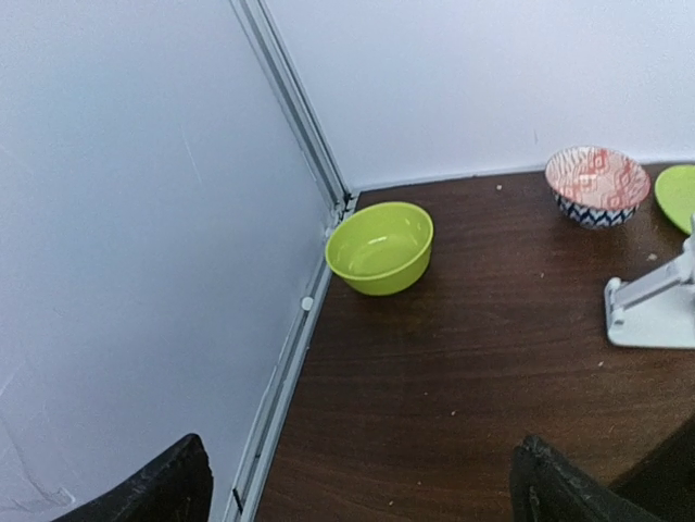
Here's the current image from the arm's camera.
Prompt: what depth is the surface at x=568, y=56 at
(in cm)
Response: 34.6 cm

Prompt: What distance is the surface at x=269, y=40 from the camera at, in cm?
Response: 40.4 cm

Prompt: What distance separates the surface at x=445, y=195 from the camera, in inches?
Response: 18.5 in

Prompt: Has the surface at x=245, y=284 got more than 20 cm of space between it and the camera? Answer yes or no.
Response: yes

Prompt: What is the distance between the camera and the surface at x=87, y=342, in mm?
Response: 210 mm

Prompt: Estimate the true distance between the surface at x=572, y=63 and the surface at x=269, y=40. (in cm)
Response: 39.0 cm

